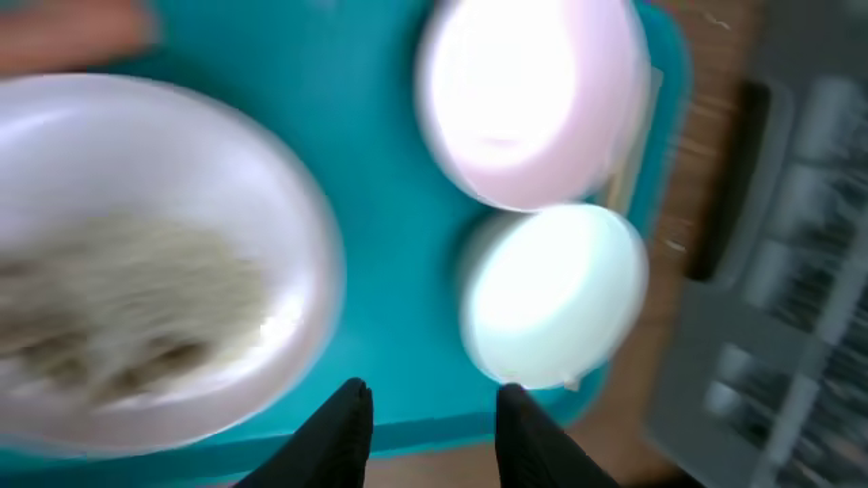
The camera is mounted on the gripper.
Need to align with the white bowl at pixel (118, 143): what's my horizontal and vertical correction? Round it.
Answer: left by 6 inches, up by 1 inch
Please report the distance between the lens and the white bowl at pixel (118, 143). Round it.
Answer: 8 inches
